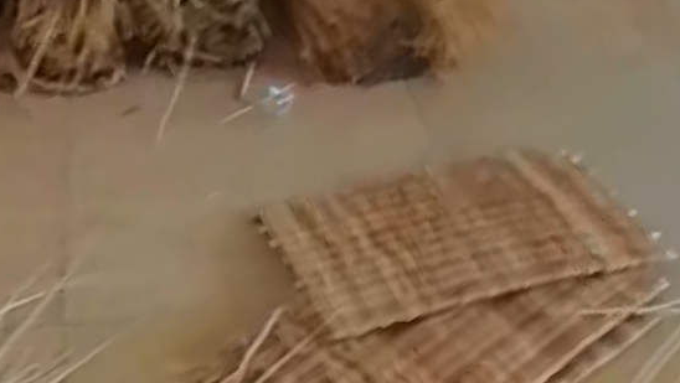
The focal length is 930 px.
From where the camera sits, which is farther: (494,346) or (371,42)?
(371,42)

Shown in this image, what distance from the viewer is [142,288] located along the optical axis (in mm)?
1234

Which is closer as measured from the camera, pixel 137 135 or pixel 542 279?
pixel 542 279

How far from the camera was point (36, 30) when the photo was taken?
4.894 ft

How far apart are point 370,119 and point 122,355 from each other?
64.3 cm

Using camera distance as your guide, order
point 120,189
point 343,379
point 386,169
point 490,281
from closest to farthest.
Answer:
point 343,379, point 490,281, point 120,189, point 386,169

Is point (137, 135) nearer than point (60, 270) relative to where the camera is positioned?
No

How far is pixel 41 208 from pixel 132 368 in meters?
0.325

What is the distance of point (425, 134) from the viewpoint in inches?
62.86

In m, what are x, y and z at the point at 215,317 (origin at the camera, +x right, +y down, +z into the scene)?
(-0.160, 0.163, 1.193)

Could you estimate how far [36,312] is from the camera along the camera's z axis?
1171 millimetres

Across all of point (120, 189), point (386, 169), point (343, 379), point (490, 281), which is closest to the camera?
point (343, 379)

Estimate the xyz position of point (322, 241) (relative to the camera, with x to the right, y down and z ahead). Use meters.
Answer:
(-0.025, 0.069, 1.287)

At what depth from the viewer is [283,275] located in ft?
4.073

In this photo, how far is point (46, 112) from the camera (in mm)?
1497

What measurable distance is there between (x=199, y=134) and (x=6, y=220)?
1.229ft

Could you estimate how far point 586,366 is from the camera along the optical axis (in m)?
1.190

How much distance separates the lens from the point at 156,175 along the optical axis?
141.4 cm

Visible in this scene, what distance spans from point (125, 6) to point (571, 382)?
0.955 m

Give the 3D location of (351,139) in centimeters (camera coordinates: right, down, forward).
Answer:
(2.0, -8.8, 157.1)

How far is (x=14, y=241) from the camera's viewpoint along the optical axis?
128.1 cm

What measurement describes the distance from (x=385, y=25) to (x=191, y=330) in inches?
26.96

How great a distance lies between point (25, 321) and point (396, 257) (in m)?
0.489
